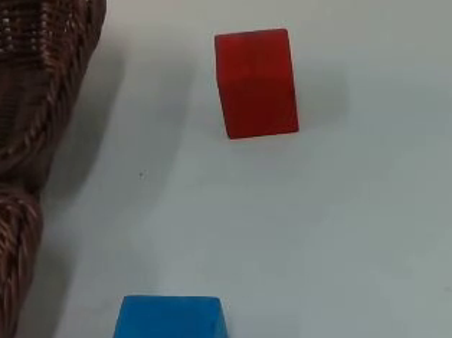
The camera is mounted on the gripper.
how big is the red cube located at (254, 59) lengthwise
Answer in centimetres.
About 6.7 centimetres.
